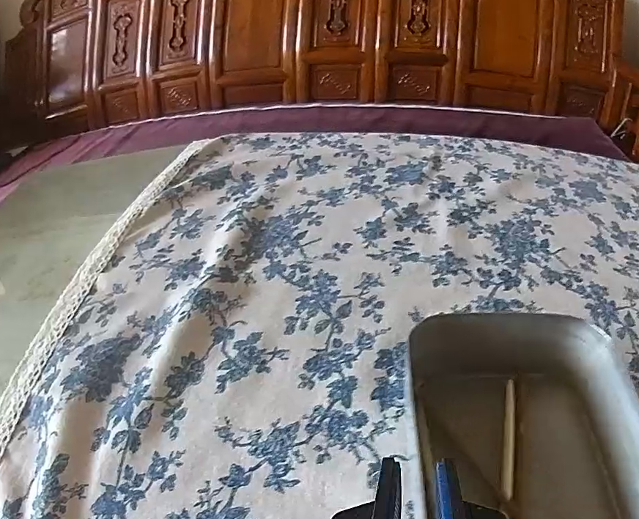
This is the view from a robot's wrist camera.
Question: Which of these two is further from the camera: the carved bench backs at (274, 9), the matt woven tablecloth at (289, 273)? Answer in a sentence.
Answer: Between the carved bench backs at (274, 9) and the matt woven tablecloth at (289, 273), the more distant from the lens is the carved bench backs.

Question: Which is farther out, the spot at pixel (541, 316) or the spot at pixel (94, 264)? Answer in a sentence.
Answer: Seen from the camera, of the spot at pixel (541, 316) and the spot at pixel (94, 264) the further one is the spot at pixel (94, 264).

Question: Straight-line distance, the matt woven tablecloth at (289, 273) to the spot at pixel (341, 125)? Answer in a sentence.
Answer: The real-world distance between the matt woven tablecloth at (289, 273) and the spot at pixel (341, 125) is approximately 74.5 cm.

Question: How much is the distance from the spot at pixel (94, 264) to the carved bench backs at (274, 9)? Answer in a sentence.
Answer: The spot at pixel (94, 264) and the carved bench backs at (274, 9) are 105.6 cm apart.

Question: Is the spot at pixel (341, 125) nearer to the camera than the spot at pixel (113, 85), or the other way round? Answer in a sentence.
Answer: Of the spot at pixel (113, 85) and the spot at pixel (341, 125), the camera is closer to the spot at pixel (341, 125).

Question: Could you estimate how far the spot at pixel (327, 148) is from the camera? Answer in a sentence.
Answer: The estimated depth of the spot at pixel (327, 148) from the camera is 61.2 cm.

